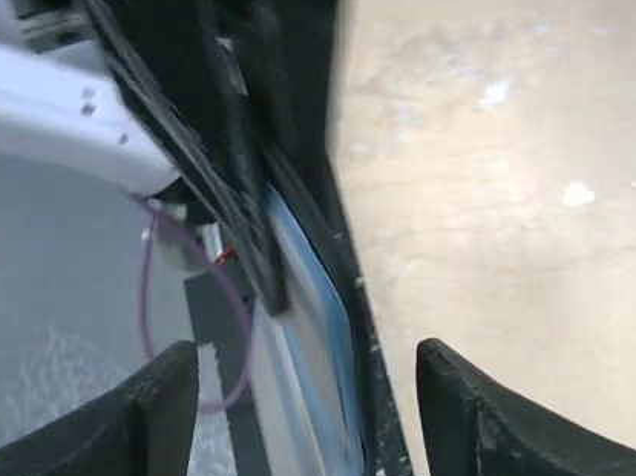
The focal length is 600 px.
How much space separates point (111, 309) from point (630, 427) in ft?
1.52

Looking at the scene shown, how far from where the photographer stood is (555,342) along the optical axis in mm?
442

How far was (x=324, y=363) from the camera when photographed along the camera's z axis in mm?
141

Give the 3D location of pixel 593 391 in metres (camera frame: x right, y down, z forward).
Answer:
(0.198, 0.110, 0.424)

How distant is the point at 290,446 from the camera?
17.7cm

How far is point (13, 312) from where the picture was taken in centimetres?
63.2

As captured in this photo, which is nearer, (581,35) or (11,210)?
(581,35)

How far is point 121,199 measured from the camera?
614 mm

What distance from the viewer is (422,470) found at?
453mm

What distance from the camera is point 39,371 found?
23.67 inches

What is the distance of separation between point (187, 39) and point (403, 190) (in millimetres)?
416

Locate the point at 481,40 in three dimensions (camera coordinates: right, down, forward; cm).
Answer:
(13.8, -16.6, 52.1)

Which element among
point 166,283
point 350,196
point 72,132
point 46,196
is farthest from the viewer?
point 46,196

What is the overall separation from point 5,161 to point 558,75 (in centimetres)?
58.6

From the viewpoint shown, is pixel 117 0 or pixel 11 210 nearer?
pixel 117 0

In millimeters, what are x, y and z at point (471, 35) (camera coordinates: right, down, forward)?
(130, -171, 526)

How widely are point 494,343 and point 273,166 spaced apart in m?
0.37

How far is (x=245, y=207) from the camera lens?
0.438 feet

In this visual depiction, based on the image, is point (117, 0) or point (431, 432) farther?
point (431, 432)

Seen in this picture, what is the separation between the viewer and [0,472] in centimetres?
6.7

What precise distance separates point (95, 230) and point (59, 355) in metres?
0.13

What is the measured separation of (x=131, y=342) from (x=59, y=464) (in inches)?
20.65

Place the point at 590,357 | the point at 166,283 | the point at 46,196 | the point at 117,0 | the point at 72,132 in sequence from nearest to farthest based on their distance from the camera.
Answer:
the point at 117,0 < the point at 72,132 < the point at 590,357 < the point at 166,283 < the point at 46,196
